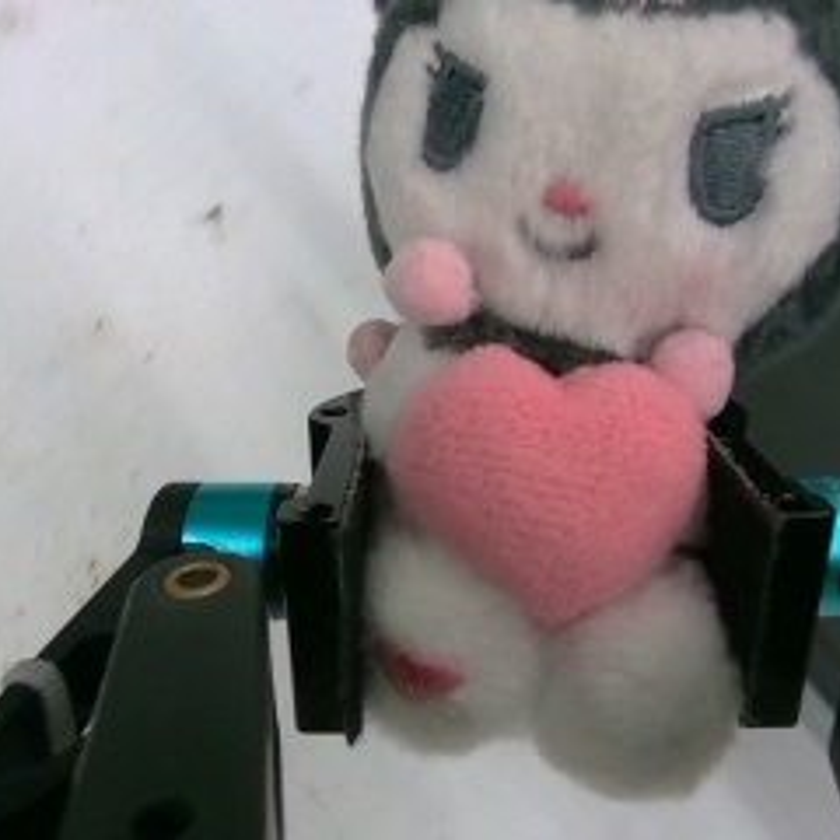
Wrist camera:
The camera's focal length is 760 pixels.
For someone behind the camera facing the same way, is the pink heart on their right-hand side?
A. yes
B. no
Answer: A. yes
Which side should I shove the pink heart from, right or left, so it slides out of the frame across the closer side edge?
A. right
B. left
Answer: B. left
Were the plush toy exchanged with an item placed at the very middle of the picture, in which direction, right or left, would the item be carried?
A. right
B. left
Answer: A. right
